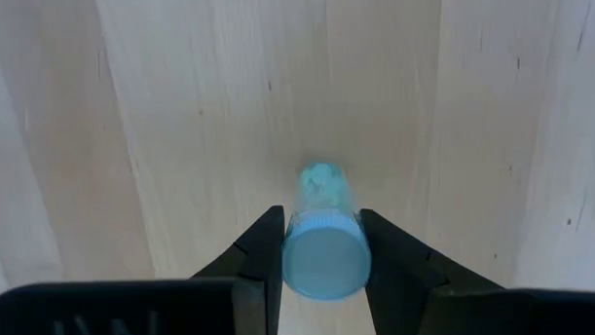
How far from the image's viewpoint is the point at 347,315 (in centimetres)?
16.9

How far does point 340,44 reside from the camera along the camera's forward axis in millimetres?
130

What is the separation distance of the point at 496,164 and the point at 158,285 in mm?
154

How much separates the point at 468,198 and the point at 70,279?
20.8 centimetres

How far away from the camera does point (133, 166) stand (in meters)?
0.15

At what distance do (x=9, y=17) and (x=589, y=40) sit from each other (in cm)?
23.8

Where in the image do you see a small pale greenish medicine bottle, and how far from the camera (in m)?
(320, 225), 0.085 m

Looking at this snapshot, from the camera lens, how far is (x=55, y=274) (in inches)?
6.48

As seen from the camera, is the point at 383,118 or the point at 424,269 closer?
the point at 424,269

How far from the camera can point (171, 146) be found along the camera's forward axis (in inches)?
5.67

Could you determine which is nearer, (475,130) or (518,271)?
(475,130)

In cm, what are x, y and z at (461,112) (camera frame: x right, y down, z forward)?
(7.2, -2.4, 13.8)

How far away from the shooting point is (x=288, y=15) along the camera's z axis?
0.13m

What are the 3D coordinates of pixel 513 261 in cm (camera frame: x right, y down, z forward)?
(11.0, 4.8, 15.9)

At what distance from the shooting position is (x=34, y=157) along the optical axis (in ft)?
0.48

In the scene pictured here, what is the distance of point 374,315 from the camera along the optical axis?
8.7cm

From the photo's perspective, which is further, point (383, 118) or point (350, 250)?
point (383, 118)

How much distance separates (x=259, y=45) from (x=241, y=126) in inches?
1.38
